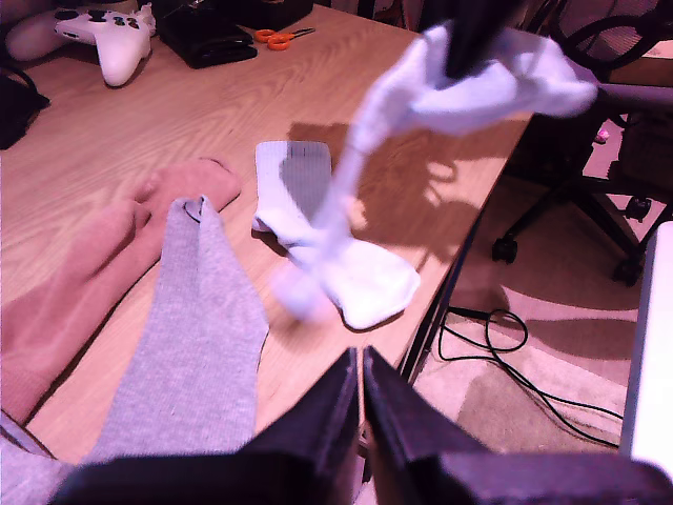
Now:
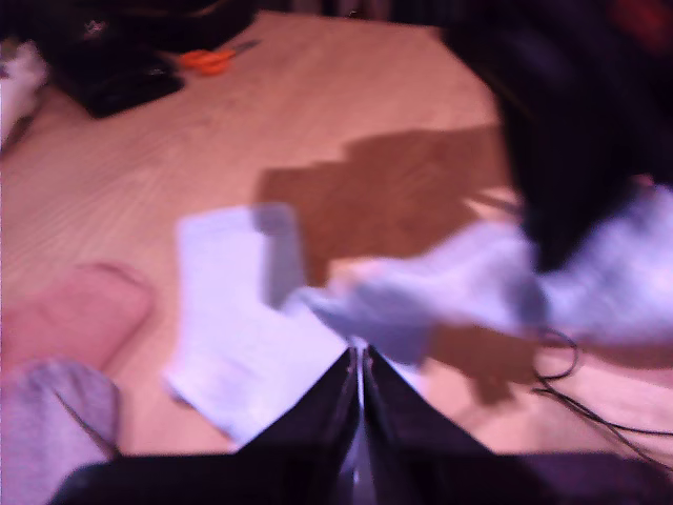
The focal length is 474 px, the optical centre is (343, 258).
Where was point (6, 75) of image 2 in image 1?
[136, 26]
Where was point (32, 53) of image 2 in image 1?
[149, 12]
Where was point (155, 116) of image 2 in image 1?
[236, 73]
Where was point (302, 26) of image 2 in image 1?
[346, 23]
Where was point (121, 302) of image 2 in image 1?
[222, 184]
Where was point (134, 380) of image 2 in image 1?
[233, 223]
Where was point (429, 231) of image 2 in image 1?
[413, 176]
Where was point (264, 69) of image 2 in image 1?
[315, 52]
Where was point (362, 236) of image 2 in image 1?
[371, 172]
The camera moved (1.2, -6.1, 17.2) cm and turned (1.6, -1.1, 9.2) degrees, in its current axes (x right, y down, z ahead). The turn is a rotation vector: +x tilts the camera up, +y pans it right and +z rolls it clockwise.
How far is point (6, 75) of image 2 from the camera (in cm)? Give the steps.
In image 1: (136, 26)
Lens distortion: small
With the camera's turn undone = (136, 26) rotated by (-1.6, 1.1, -9.2) degrees = (117, 78)
Disparity in x = 117 - 6 = 111 px
Pixels from centre = 117 - 343 = -226 px
Depth = (focal length * move right - pixels from centre * move ahead) / disparity = (474 * 1.2 - (-226) * 17.2) / 111 = (568.8 - (-3887.2)) / 111 = 4456 / 111 = 40.1 cm
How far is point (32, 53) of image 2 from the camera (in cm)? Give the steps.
In image 1: (149, 12)
Lens distortion: small
With the camera's turn undone = (149, 12) rotated by (-1.6, 1.1, -9.2) degrees = (127, 63)
Disparity in x = 127 - 32 = 95 px
Pixels from centre = 127 - 343 = -216 px
Depth = (focal length * move right - pixels from centre * move ahead) / disparity = (474 * 1.2 - (-216) * 17.2) / 95 = (568.8 - (-3715.2)) / 95 = 4284 / 95 = 45.1 cm
